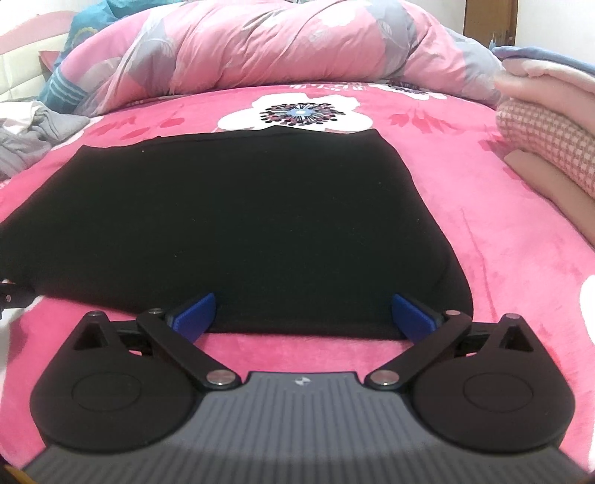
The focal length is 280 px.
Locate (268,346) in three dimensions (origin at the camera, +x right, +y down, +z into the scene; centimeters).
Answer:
(-1.8, 5.5, 12.7)

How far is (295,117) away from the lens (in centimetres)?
41.0

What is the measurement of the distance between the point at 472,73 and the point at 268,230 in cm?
79.4

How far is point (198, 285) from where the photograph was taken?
14.9 centimetres

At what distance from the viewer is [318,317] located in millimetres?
135

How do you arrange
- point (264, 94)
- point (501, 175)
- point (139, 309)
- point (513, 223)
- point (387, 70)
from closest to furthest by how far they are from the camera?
point (139, 309) < point (513, 223) < point (501, 175) < point (264, 94) < point (387, 70)

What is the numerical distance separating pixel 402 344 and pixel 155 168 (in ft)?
0.953

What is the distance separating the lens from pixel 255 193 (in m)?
0.226

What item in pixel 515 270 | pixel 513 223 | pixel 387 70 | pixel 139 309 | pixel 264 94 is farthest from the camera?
pixel 387 70

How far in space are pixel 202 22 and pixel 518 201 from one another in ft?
2.315

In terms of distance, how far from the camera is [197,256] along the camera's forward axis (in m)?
0.167

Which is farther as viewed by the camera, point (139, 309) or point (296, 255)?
point (296, 255)

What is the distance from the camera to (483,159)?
0.332 m

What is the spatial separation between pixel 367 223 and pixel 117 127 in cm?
54.1

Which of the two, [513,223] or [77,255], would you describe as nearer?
[77,255]

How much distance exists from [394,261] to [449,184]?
158mm

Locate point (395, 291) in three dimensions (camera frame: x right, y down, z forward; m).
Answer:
(0.050, 0.032, 0.145)

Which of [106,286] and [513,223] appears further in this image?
[513,223]

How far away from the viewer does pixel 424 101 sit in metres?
0.544

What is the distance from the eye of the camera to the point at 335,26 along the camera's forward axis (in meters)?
0.513

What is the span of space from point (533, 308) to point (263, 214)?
206 millimetres

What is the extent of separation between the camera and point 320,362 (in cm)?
12.2

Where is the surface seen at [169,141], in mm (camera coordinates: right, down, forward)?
(-184, -126, 334)
